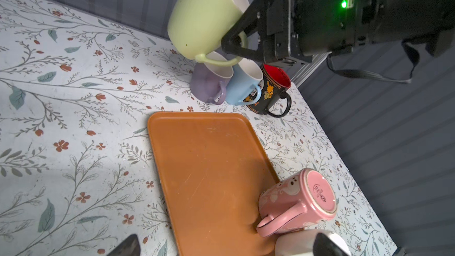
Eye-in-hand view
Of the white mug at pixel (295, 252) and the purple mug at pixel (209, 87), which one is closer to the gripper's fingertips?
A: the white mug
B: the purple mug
A
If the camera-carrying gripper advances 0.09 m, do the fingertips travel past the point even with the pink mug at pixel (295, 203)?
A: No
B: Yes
A
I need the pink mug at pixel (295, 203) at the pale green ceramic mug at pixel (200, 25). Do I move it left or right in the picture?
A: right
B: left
B
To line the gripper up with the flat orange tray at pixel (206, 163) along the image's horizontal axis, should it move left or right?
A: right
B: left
B
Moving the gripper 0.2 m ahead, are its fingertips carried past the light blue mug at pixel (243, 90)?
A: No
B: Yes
A
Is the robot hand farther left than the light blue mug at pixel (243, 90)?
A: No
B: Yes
B
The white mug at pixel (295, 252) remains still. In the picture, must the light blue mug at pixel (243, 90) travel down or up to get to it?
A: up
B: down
B
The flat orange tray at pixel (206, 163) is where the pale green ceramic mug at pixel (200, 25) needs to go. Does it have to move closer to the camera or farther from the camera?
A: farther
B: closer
A
